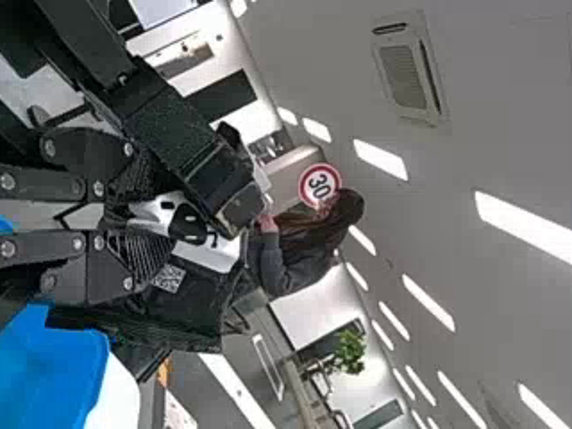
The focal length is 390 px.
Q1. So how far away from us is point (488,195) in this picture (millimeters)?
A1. 2941

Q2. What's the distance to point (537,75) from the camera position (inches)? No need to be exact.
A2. 81

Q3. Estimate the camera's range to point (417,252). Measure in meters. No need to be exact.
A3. 5.03

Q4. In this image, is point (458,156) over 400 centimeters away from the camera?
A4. no

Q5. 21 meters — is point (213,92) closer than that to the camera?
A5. yes

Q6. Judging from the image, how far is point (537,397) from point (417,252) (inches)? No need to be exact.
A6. 78

